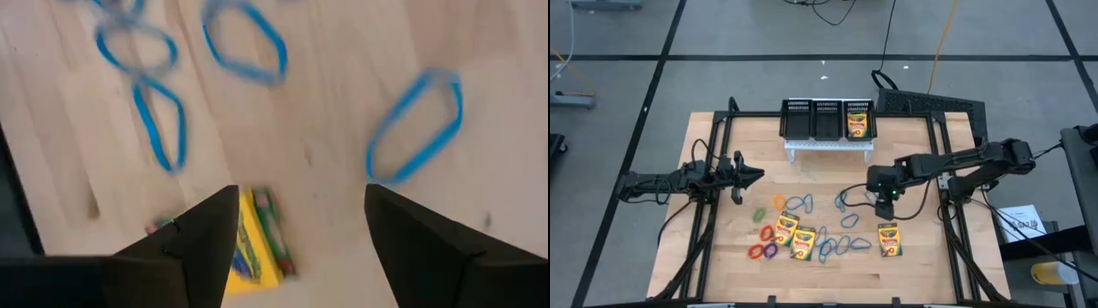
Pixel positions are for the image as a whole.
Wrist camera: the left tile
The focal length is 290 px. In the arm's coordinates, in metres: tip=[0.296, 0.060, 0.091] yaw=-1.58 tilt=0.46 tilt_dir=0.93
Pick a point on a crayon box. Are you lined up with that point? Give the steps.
Crayon box: at (253, 245)
Where the gripper would land: (340, 162)
Offset right in the picture ≈ -0.059 m
Offset up in the picture ≈ -0.063 m
Picture right, in the arm's axes = (cos(yaw), sin(yaw)) = (cos(-1.58), sin(-1.58)) = (-0.009, -1.000)
Picture up, in the arm's axes = (-sin(yaw), cos(yaw)) = (1.000, -0.009)
Move = offset right × picture right + offset up × picture up = -0.059 × (-0.009, -1.000) + (-0.063) × (1.000, -0.009) = (-0.062, 0.060) m
Goal = tip + move = (0.296, 0.060) + (-0.062, 0.060) = (0.234, 0.120) m
Distance to move = √((-0.062)² + 0.060²) = 0.086 m
Lined up (within 0.02 m)? 0.086 ≥ 0.02, so no
